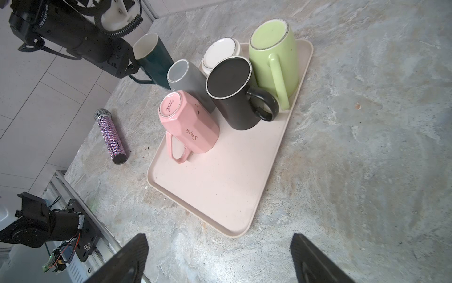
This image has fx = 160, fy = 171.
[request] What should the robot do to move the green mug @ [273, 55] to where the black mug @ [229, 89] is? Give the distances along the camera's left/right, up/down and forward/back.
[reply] 2.5 inches left, 1.6 inches down, 0.6 inches forward
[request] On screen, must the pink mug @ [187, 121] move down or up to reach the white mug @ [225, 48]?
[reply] up
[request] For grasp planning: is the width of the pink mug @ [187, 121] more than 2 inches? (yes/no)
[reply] yes
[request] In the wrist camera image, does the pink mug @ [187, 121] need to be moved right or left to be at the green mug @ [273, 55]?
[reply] right
